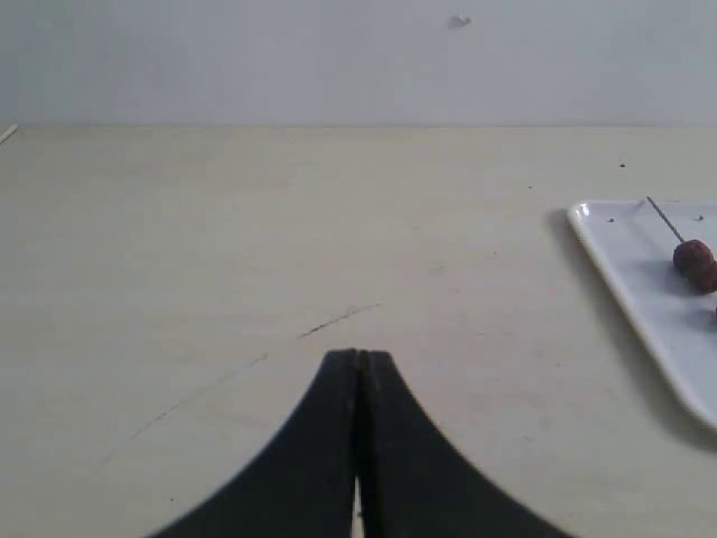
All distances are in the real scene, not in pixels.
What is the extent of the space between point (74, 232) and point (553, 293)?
39.0 centimetres

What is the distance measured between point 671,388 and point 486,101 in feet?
1.416

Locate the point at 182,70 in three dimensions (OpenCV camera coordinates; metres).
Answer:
(-0.197, -0.197, 0.628)

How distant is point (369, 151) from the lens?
0.623 meters

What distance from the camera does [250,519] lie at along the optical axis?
0.061 metres

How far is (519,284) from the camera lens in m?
0.424

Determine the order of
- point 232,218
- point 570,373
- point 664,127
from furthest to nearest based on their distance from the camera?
1. point 664,127
2. point 232,218
3. point 570,373

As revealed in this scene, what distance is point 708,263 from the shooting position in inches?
16.52

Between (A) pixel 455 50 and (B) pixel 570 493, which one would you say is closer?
(B) pixel 570 493

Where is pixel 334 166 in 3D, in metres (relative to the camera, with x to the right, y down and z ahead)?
(-0.024, -0.083, 0.588)

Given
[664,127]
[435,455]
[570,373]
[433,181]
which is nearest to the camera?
[435,455]

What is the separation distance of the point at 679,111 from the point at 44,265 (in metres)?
0.729

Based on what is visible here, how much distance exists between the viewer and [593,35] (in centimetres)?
64.2

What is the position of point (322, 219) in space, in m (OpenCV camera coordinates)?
(-0.031, -0.022, 0.497)

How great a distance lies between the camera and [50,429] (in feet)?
1.000

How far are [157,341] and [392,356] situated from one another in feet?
0.505

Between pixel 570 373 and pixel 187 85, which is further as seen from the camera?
pixel 187 85

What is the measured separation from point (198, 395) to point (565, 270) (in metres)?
0.291

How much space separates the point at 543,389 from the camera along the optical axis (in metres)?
0.338

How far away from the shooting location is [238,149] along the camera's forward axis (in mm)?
617

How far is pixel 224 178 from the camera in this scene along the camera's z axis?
559mm

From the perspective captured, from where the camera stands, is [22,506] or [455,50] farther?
[455,50]

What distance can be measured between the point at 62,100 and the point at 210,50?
18.2 cm
